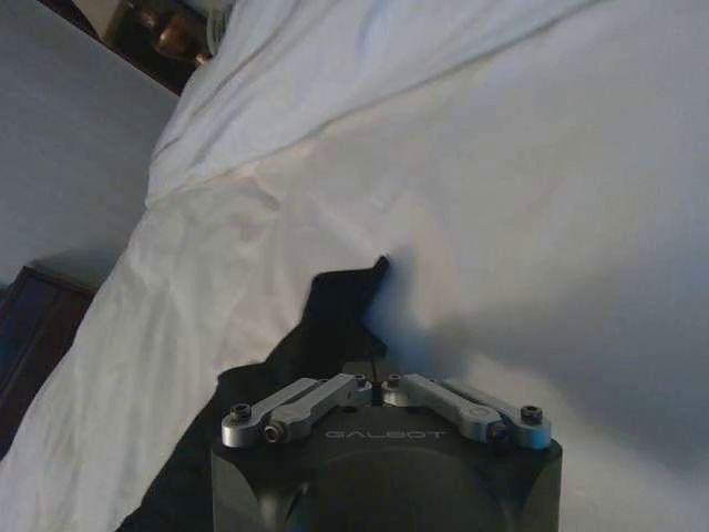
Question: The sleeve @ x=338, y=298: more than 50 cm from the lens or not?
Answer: No.

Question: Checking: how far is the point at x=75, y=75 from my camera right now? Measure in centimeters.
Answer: I'd say 285 cm.

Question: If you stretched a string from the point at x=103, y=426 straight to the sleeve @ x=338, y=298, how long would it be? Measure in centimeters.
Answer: About 52 cm.

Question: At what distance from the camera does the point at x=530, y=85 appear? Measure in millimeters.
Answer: The point at x=530, y=85 sits about 256 mm away.

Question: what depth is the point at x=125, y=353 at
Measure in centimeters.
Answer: It's roughly 70 cm from the lens.

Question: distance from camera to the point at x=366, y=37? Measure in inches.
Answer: Estimated at 15 in.

